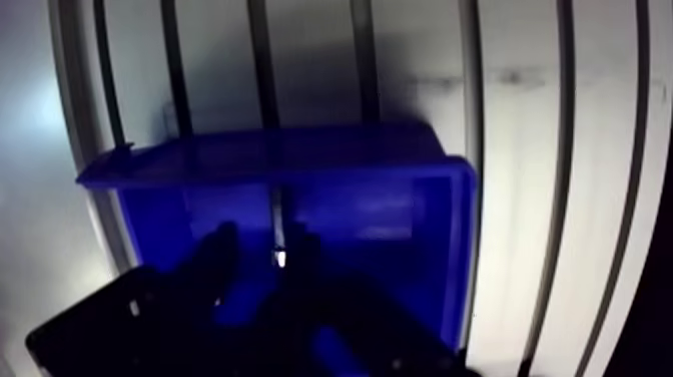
<question>From the camera, how far is pixel (x=579, y=96) (millimeters)? Number only.</question>
<answer>158</answer>
<question>How far is pixel (x=340, y=237) from pixel (x=579, y=96) (millimeters)? Number only.</question>
<answer>146</answer>
<question>What's the depth to pixel (x=418, y=192) (millimeters)? Number only.</question>
<answer>187</answer>
<question>Could you check which is nearer to the camera, pixel (x=462, y=105) or pixel (x=340, y=237)?</question>
<answer>pixel (x=462, y=105)</answer>
